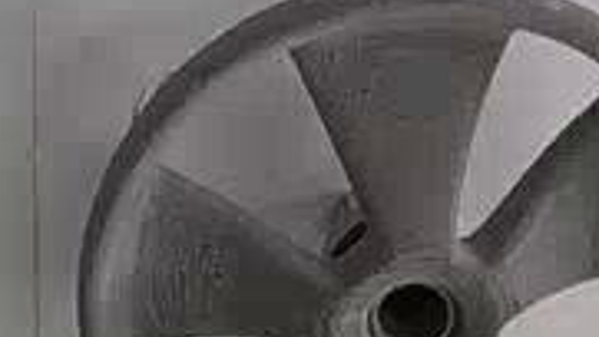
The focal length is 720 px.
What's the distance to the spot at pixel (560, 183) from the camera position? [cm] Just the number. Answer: 31
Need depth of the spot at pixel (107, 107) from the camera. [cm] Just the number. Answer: 40
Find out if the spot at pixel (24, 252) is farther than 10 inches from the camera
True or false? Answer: true
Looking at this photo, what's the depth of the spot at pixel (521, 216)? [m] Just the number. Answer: 0.31
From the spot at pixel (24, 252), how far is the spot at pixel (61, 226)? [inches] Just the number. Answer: 1
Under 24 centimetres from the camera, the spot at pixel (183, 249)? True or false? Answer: false
